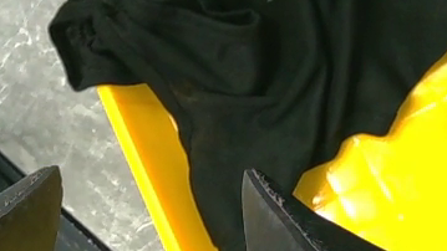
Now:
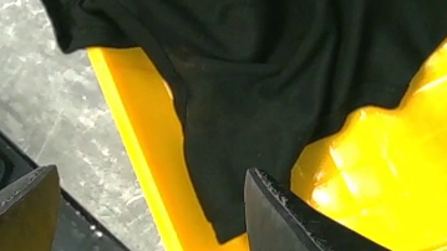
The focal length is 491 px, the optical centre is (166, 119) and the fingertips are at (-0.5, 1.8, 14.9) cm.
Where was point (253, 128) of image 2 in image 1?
[254, 157]
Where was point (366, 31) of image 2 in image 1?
[355, 65]
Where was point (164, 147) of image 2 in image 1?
[171, 175]
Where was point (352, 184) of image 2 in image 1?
[350, 207]
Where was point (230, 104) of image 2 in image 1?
[232, 135]
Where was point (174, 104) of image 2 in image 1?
[180, 136]
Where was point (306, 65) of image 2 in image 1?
[301, 97]
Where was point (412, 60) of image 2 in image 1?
[398, 90]
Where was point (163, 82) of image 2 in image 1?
[169, 116]
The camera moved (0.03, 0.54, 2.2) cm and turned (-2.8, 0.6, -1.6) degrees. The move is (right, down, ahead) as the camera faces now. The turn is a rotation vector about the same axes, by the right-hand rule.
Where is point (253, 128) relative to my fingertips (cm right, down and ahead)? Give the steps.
Same point in image 1: (254, 157)
Lens distortion: small
With the camera's turn undone = (254, 157) rotated by (2.8, -0.6, 1.6) degrees = (248, 135)
Parallax in y = 135 − 128 = 7 px, too small to triangulate
Depth by eye ≈ 31.3 cm
Right of the camera = (x − centre x) × depth ÷ focal length = (253 − 166) × 31.3 ÷ 491 = 5.5 cm
Down from the camera = (y − centre y) × depth ÷ focal length = (128 − 119) × 31.3 ÷ 491 = 0.6 cm
Offset = (right, down, depth) − fingertips = (5.5, 0.6, 31.3) − (-0.5, 1.8, 14.9) = (6.0, -1.2, 16.4) cm
Between the fingers? no
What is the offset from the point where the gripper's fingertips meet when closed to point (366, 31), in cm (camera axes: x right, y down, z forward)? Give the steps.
Same point in image 1: (355, 65)
Lens distortion: small
With the camera's turn undone = (355, 65) rotated by (2.8, -0.6, 1.6) degrees = (352, 46)
Parallax in y = 46 − 31 = 15 px
Pixels from centre = 46 − 119 = -73 px
Depth = (focal length × move down − pixels from centre × move ahead) ÷ parallax = (491 × 0.54 − (-73) × 2.2) ÷ 15 = (265.14 − (-160.6)) ÷ 15 = 425.74 ÷ 15 = 28.4 cm
Right of the camera = (x − centre x) × depth ÷ focal length = (366 − 166) × 28.4 ÷ 491 = 11.6 cm
Down from the camera = (y − centre y) × depth ÷ focal length = (31 − 119) × 28.4 ÷ 491 = -5.1 cm
Offset = (right, down, depth) − fingertips = (11.6, -5.1, 28.4) − (-0.5, 1.8, 14.9) = (12.1, -6.9, 13.5) cm
Between the fingers? no
